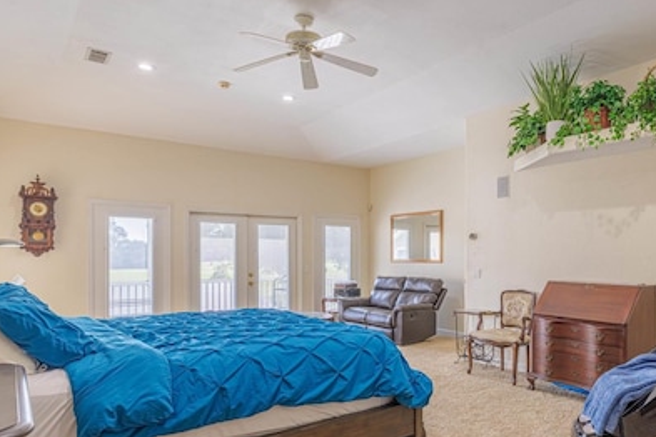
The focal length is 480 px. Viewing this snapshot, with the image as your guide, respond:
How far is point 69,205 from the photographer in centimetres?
670

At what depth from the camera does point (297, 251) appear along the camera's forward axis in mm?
8304

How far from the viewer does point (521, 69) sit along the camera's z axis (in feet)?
15.2

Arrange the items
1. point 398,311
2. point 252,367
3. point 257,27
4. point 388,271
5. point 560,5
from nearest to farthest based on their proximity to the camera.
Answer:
point 252,367, point 560,5, point 257,27, point 398,311, point 388,271

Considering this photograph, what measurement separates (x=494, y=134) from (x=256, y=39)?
2.82m

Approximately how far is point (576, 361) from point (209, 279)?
5.41 m

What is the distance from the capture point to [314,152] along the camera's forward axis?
8147 mm

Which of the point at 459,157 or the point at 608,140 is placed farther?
the point at 459,157

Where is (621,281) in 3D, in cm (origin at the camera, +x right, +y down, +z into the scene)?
(277, 58, 416)

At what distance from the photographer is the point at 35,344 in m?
2.33

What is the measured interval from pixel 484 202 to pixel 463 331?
237 cm

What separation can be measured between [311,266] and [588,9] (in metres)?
5.81

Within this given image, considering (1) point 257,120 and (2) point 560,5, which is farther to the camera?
(1) point 257,120

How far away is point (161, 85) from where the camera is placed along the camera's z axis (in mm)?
5976

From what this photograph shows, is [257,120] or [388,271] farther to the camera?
[388,271]

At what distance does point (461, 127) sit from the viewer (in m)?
6.37

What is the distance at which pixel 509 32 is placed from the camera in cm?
418

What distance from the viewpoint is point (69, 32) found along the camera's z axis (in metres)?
4.74

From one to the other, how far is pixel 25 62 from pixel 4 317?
3812mm

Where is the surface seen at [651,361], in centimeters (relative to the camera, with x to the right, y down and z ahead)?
(220, 97, 293)

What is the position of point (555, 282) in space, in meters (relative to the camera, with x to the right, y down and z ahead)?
(2.25, 0.63, 4.47)

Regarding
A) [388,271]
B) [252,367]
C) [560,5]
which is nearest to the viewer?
[252,367]

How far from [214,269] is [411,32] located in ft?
15.7
